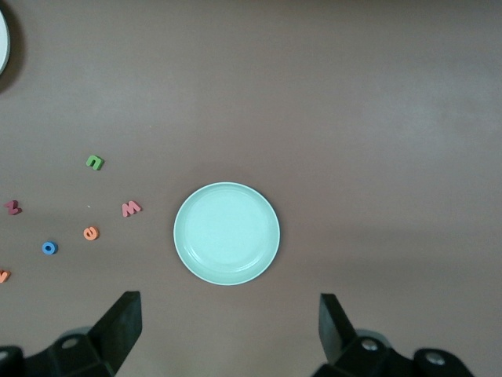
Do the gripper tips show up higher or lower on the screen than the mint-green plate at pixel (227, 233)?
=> lower
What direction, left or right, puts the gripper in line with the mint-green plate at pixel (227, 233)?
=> left
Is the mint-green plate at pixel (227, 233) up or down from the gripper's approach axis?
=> down
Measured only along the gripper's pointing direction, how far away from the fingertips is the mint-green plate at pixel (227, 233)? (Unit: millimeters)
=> 416
